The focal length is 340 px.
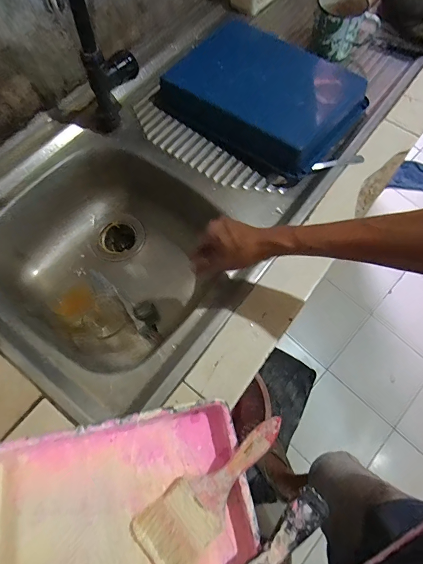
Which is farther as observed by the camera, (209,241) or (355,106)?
(355,106)

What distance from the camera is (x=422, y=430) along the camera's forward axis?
1.242m

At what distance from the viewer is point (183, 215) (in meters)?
0.657

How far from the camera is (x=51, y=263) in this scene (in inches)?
26.93

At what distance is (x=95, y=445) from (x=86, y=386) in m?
0.111

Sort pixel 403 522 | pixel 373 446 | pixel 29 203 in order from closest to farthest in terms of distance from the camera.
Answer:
pixel 403 522, pixel 29 203, pixel 373 446

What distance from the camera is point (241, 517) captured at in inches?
13.33

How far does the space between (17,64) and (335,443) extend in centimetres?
143.0

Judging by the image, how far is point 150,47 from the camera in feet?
2.425

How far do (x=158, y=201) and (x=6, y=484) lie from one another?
1.661 ft

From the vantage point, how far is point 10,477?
0.369 meters

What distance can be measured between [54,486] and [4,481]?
59 millimetres

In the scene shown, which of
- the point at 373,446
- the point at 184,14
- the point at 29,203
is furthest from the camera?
the point at 373,446

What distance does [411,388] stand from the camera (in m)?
1.284

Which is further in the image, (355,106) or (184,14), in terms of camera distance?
(184,14)

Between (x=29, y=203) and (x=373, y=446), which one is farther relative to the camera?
(x=373, y=446)

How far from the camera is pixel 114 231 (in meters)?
0.788

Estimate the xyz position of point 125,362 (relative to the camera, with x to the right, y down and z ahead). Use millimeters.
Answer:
(-153, 142, 599)

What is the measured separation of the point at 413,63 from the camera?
0.701m

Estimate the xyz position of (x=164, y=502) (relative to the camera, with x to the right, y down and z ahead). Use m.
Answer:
(-0.046, 0.217, 0.333)

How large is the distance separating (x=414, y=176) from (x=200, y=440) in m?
1.768

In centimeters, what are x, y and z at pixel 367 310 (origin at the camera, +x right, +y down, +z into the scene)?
(63.6, 11.6, 137.9)

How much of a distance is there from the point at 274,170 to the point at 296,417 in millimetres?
969
